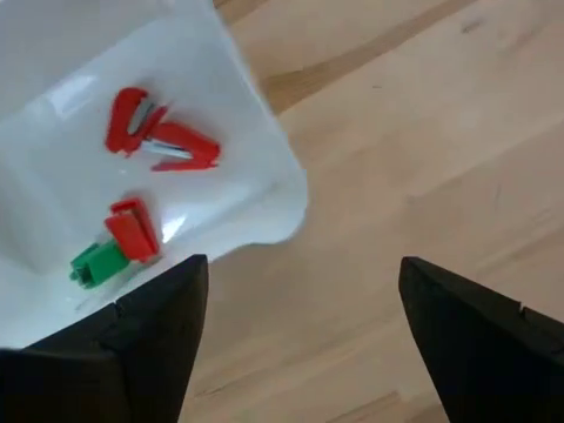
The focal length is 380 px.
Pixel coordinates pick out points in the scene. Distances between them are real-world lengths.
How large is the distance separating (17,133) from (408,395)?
1.069 feet

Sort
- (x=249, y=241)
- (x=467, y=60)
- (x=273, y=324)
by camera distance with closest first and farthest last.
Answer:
1. (x=249, y=241)
2. (x=467, y=60)
3. (x=273, y=324)

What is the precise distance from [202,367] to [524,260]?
0.238m

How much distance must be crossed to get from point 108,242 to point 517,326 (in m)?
0.229

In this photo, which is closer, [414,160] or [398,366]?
[414,160]

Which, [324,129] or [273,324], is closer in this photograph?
[324,129]

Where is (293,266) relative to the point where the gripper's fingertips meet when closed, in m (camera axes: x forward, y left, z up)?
(0.150, 0.000, -0.017)

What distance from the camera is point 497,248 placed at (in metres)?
0.256

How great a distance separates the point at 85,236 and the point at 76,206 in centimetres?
2.1

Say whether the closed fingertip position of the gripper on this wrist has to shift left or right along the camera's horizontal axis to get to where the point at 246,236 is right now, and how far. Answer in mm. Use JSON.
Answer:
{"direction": "left", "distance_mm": 25}

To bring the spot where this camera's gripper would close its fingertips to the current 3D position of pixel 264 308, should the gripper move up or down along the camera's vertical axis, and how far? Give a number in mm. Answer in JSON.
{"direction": "down", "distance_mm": 48}

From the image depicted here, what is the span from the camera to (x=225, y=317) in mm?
269

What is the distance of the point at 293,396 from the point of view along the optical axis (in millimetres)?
285

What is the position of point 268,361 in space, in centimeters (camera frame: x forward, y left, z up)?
(27.8, 1.0, -11.0)

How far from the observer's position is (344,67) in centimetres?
23.0

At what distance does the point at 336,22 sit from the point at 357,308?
0.185 m

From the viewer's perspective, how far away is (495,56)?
0.747ft

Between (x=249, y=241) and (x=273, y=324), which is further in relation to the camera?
(x=273, y=324)

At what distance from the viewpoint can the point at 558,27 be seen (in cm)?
22.4

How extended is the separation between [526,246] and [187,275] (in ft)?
0.815

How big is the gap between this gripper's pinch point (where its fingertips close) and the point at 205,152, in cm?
14.0

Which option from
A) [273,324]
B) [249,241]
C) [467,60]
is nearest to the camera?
[249,241]

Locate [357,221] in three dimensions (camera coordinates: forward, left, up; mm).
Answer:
(252, -50, -7)

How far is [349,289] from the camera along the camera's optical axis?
26.4 cm

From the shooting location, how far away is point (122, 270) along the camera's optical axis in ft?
0.788

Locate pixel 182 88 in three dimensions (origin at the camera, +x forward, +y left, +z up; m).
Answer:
(0.229, 0.060, 0.074)

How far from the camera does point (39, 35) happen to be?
18.1 centimetres
